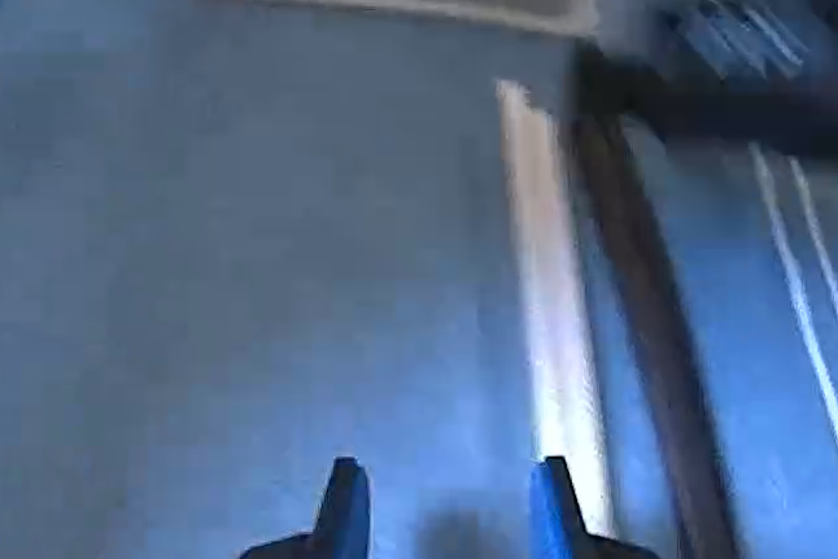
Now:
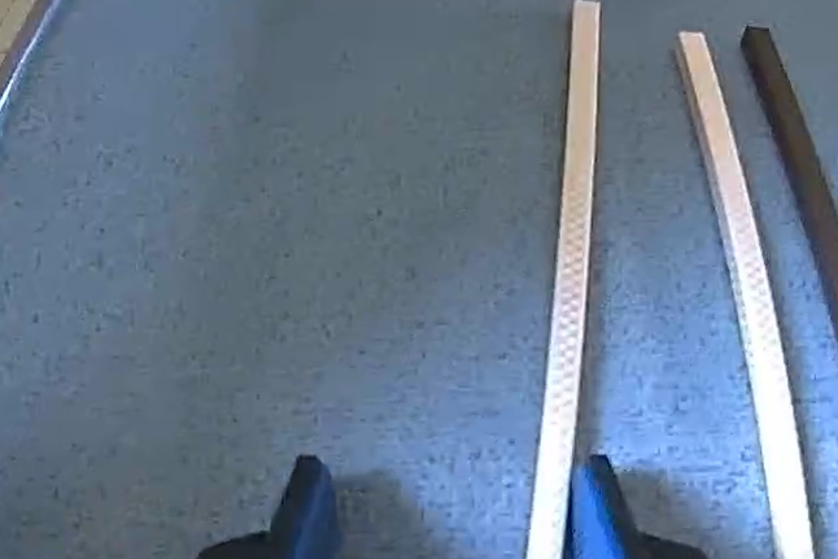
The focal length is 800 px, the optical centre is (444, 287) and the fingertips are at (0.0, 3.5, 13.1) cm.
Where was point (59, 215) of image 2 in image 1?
out of view
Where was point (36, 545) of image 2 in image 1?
out of view
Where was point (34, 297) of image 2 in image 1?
out of view
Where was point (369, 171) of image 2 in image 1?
[259, 210]
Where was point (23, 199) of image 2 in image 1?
out of view
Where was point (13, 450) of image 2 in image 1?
out of view
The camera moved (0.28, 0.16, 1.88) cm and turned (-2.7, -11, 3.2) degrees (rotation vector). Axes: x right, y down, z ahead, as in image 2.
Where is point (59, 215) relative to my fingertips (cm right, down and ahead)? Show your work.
Match in image 1: out of view, so can't triangulate
Depth ~ 14.4 cm
Right of the camera ~ -7.6 cm
Down from the camera ~ -1.4 cm
From the fingertips = (right, down, depth) - fingertips = (-7.6, -1.4, 14.4) - (0.0, 3.5, 13.1) = (-7.6, -4.9, 1.3) cm
Between the fingers? no
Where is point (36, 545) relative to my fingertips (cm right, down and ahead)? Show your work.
Match in image 1: out of view, so can't triangulate
Depth ~ 11.4 cm
Right of the camera ~ -6.7 cm
Down from the camera ~ 4.2 cm
From the fingertips = (right, down, depth) - fingertips = (-6.7, 4.2, 11.4) - (0.0, 3.5, 13.1) = (-6.7, 0.7, -1.7) cm
Between the fingers? no
